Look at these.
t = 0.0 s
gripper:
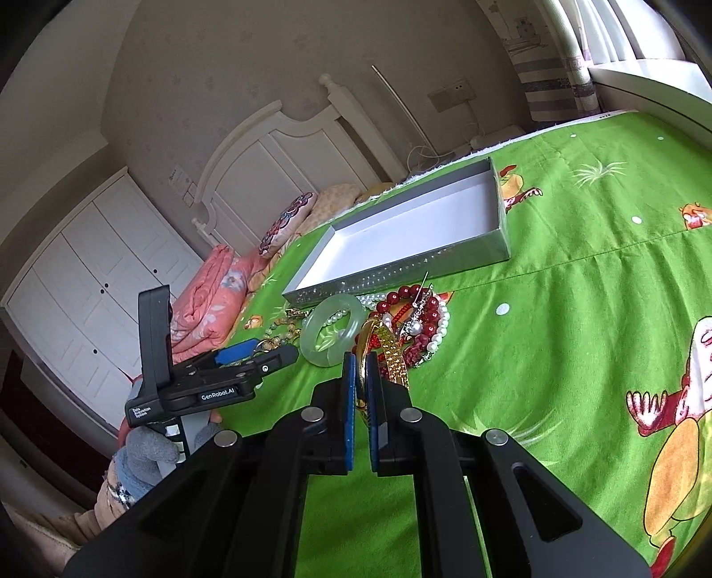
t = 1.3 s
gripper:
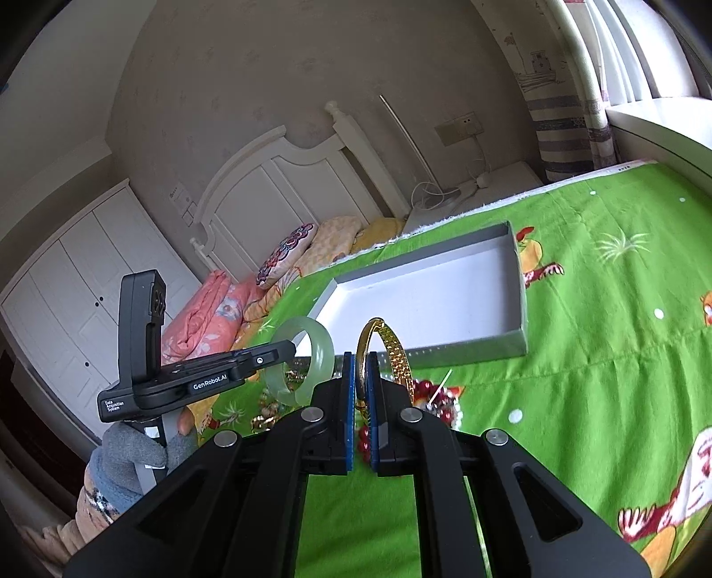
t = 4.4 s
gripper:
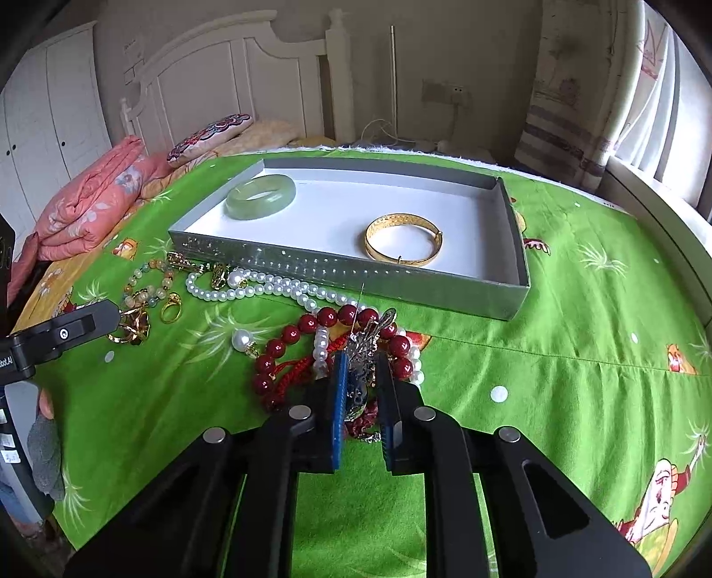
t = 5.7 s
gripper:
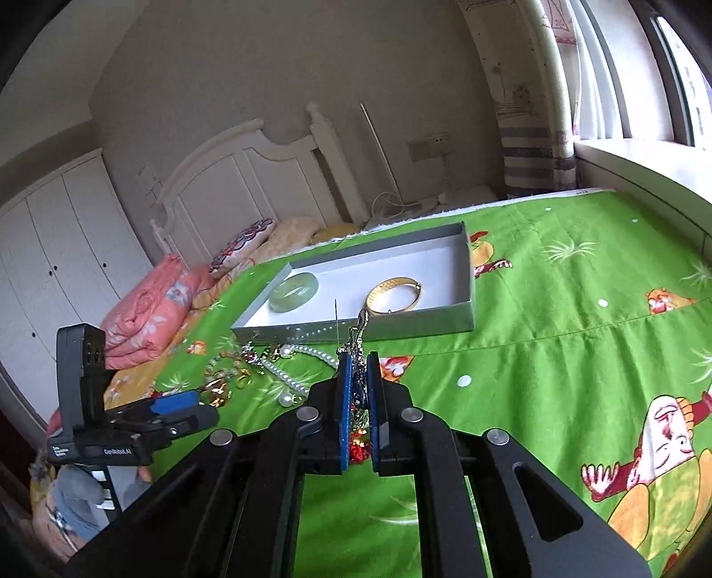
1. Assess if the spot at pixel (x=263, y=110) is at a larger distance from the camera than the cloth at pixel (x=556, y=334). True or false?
True
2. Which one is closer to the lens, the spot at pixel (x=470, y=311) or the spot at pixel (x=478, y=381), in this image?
spot at pixel (x=478, y=381)
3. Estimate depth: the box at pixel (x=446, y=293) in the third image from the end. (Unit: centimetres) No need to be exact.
30
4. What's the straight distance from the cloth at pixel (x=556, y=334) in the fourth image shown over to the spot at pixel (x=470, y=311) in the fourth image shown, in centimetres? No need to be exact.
8
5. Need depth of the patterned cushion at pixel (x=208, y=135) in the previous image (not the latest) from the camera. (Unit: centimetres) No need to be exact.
73
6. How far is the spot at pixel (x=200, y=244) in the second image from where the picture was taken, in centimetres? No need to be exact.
182
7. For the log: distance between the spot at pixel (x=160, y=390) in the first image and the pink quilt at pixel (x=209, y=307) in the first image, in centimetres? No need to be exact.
106
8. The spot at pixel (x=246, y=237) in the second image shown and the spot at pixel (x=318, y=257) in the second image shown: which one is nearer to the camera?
spot at pixel (x=318, y=257) in the second image shown
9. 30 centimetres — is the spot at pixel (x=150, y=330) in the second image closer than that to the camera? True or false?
True
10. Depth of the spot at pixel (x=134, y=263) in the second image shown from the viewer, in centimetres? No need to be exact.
172
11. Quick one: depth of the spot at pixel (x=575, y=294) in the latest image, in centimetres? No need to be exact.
19
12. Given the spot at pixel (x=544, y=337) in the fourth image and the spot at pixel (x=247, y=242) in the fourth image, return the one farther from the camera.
spot at pixel (x=247, y=242) in the fourth image
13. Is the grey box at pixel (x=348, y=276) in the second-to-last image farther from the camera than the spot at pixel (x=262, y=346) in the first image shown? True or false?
False
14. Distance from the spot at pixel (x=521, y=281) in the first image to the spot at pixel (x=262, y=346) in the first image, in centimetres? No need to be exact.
28
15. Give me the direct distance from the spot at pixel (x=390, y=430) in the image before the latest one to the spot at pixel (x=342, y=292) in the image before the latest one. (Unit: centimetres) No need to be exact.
12
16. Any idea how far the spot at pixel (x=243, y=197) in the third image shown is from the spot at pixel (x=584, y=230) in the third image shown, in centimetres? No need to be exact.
39
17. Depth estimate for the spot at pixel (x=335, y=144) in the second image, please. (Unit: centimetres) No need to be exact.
102
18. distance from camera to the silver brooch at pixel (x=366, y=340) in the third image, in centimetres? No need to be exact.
13
